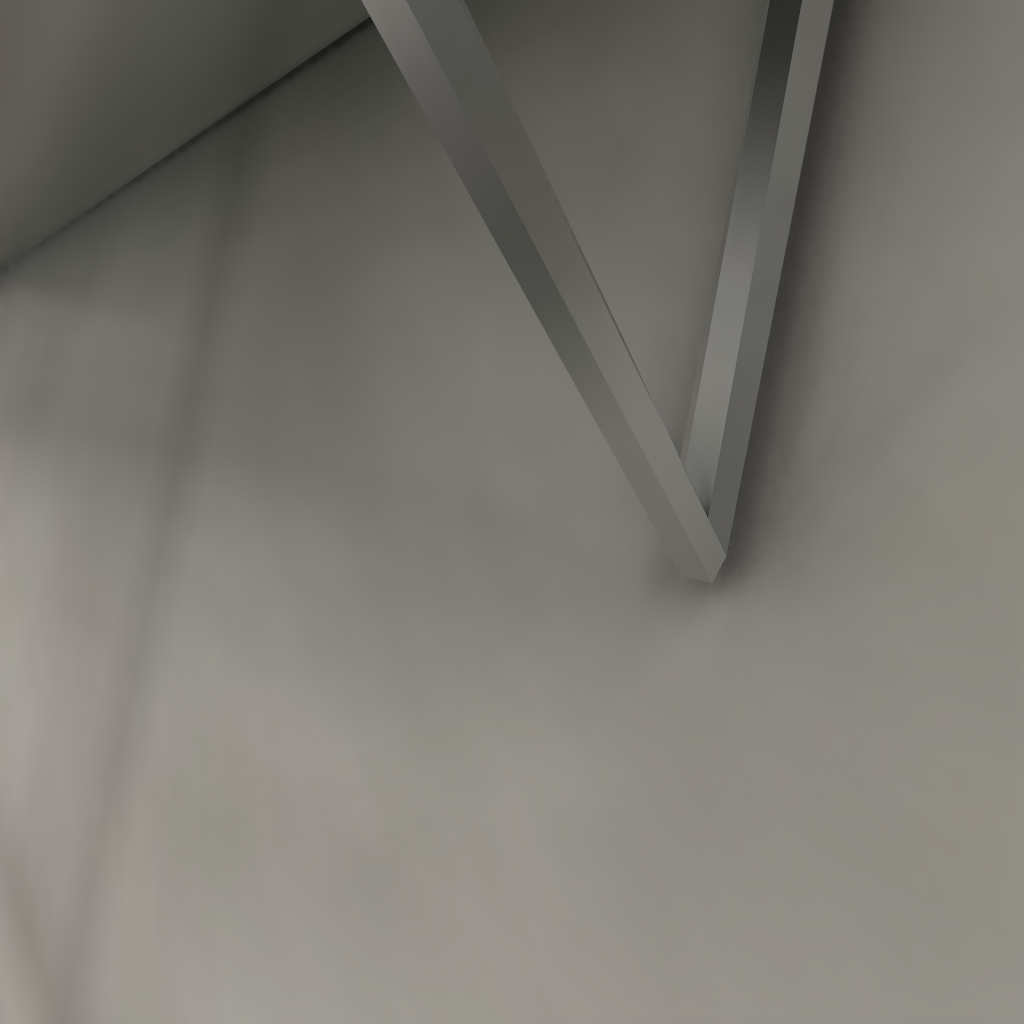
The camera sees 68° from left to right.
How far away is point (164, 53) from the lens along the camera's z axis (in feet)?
1.155

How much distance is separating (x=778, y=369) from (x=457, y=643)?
0.352 feet

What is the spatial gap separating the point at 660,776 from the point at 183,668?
0.254 meters

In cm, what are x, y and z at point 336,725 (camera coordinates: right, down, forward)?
(-5.5, 6.7, 24.0)

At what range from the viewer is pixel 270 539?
0.294 metres

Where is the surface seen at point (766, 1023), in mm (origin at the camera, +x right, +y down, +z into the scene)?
(43, 87, 130)

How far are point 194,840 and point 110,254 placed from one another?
0.431m

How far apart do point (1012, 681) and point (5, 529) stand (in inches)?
30.02

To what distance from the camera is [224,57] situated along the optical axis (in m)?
0.345

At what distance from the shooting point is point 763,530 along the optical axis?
5.69 inches

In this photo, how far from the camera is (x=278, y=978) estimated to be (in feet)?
0.795

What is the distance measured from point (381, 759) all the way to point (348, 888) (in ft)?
0.130

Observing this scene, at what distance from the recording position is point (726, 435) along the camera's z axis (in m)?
0.140

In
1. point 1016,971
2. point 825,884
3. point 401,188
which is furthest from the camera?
point 401,188

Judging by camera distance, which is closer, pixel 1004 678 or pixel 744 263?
pixel 1004 678

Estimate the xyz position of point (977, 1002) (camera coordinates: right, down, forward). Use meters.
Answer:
(0.067, 0.070, 0.109)

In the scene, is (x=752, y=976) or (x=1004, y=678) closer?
(x=1004, y=678)

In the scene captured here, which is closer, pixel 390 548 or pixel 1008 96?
pixel 1008 96

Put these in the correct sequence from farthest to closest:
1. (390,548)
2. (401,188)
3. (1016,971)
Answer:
(401,188), (390,548), (1016,971)

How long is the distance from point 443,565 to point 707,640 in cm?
8.7

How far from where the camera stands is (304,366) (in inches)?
11.63

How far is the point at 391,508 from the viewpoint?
0.777ft

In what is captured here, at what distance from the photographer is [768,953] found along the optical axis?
0.432 ft
